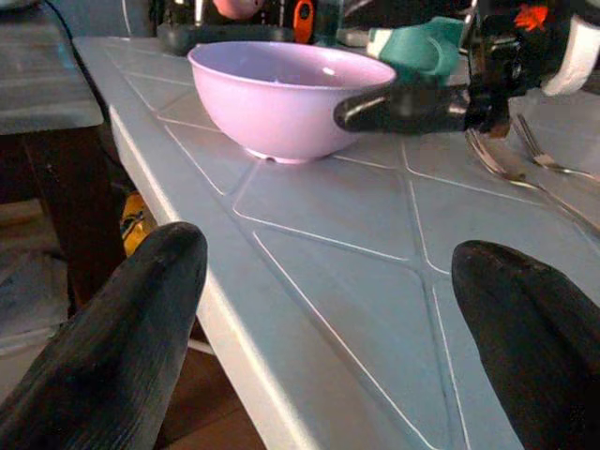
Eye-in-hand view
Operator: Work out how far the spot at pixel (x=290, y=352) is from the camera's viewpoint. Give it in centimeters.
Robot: around 14.1 cm
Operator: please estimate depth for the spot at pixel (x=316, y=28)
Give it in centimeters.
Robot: around 67.2 cm
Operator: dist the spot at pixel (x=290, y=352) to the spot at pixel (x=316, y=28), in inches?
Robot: around 26.2 in
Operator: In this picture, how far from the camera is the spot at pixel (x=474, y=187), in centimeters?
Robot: around 26.8 cm
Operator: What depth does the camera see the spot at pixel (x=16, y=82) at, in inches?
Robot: around 13.6 in
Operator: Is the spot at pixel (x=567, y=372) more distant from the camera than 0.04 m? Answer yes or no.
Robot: yes
